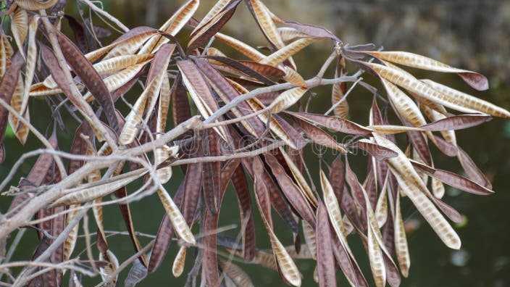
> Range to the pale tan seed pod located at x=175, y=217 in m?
1.25 meters
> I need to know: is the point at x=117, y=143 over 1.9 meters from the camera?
No
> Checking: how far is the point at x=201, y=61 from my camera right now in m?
1.35 meters
